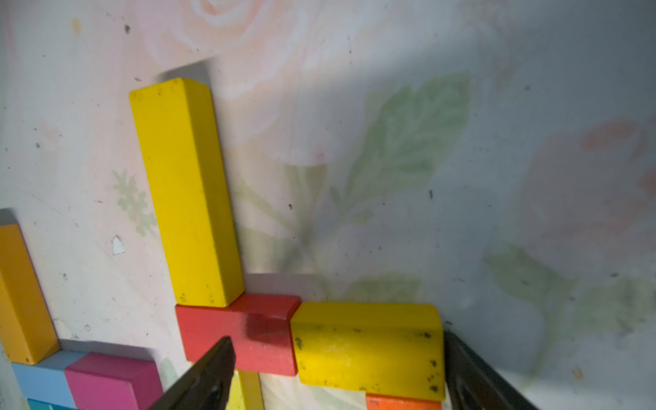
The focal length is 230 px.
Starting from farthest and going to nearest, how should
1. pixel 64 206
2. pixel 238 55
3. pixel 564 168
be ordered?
pixel 64 206 > pixel 238 55 > pixel 564 168

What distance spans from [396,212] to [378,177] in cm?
1.5

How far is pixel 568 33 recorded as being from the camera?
68 millimetres

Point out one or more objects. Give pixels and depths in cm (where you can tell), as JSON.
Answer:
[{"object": "short yellow block", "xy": [369, 351], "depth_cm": 8.9}, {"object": "red short block", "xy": [227, 330]}]

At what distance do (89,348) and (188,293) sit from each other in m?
0.129

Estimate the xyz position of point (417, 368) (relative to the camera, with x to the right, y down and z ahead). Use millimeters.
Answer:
(33, 54, 85)

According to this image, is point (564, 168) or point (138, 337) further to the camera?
point (138, 337)

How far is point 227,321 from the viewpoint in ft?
0.342

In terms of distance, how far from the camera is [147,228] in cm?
12.8

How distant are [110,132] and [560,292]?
21.3cm

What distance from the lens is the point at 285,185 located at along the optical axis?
0.332 ft

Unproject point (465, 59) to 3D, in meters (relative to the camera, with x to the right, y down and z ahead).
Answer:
(0.045, -0.046, 0.076)

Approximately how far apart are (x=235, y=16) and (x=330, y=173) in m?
0.071

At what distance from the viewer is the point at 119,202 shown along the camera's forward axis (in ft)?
0.427

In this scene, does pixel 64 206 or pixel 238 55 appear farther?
pixel 64 206

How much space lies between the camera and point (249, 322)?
0.331 feet

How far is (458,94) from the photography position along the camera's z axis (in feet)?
0.257

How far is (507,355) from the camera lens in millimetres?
90
